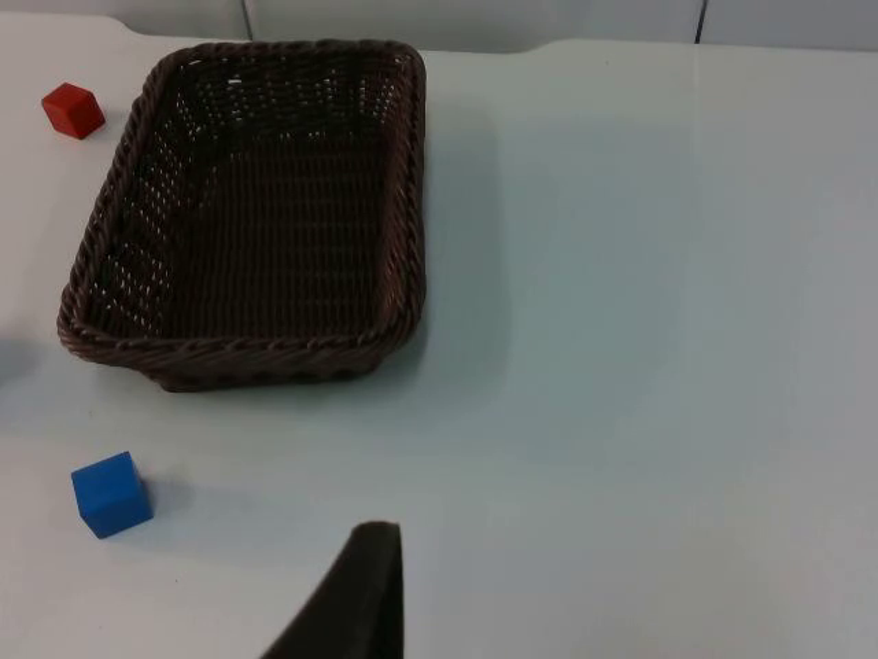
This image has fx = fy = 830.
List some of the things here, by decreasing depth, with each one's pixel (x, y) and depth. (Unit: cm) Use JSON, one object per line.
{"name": "red cube", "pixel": [73, 110], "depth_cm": 63.8}
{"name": "dark brown wicker basket", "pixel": [255, 217], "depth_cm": 57.9}
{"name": "blue cube", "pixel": [111, 497], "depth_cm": 41.7}

